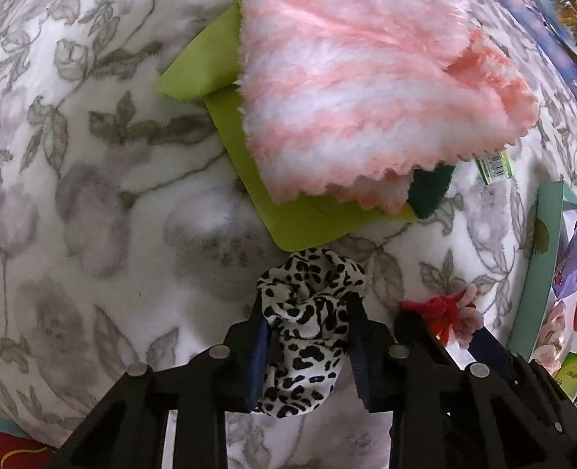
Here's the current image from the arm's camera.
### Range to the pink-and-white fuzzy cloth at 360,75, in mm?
Depth: 74 millimetres.

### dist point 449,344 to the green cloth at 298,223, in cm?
Looks like 13.4 centimetres.

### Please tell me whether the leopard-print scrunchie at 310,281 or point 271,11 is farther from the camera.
The leopard-print scrunchie at 310,281 is the more distant one.

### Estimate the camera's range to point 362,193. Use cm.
Its depth is about 10.1 centimetres.

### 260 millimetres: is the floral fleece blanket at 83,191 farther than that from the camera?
no

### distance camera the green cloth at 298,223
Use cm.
About 12.9 centimetres from the camera.

